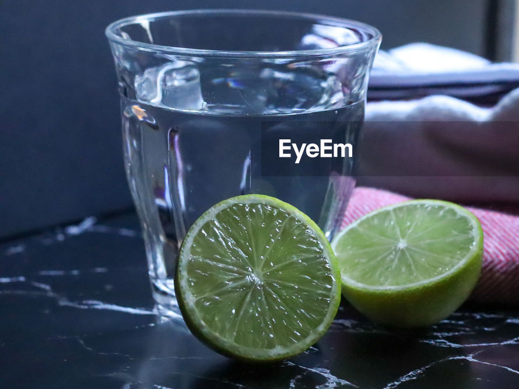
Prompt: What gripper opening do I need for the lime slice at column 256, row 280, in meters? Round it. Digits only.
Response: 0.05

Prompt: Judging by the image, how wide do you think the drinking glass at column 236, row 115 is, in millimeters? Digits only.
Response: 85

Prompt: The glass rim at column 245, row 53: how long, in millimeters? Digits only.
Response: 88

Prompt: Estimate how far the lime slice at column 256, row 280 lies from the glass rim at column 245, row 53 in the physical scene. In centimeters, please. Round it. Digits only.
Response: 7

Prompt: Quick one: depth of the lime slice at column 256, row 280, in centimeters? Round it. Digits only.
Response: 34

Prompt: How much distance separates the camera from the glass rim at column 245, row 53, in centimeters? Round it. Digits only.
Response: 34

